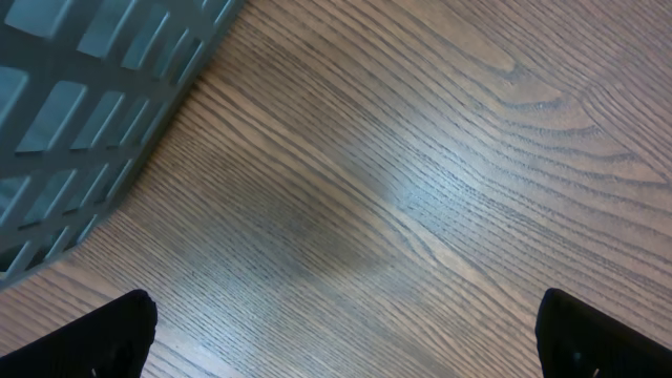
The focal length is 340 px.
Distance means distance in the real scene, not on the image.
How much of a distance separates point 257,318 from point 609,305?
0.248m

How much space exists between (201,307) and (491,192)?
21.5cm

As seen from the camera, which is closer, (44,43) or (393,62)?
(44,43)

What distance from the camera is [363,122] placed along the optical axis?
22.4 centimetres

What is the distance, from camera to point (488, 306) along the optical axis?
23.7cm

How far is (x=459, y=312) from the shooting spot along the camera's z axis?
0.781ft

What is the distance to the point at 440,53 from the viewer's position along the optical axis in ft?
0.720

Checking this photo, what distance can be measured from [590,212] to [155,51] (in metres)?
0.275

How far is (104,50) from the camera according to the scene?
11.4cm

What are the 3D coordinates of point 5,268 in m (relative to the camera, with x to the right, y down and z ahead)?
(-0.139, 0.032, 0.141)

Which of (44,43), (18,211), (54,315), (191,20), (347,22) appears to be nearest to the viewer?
(44,43)

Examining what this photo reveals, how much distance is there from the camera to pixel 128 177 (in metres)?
0.210

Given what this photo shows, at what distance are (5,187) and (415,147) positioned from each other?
0.653 feet

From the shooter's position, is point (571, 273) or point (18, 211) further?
point (571, 273)

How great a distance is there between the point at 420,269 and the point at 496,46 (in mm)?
155

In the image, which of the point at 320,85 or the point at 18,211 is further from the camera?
the point at 320,85

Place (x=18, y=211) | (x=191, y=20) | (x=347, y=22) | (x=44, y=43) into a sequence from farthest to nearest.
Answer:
(x=347, y=22) > (x=191, y=20) > (x=18, y=211) > (x=44, y=43)

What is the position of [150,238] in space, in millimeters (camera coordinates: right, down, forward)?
(-128, 33, 232)

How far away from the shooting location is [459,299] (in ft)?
0.777

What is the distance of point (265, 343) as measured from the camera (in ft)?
0.788

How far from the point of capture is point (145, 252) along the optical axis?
0.765ft

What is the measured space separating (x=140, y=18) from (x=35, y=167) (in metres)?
0.063

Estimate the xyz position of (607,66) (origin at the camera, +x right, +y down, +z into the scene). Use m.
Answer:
(0.176, -0.081, 0.220)
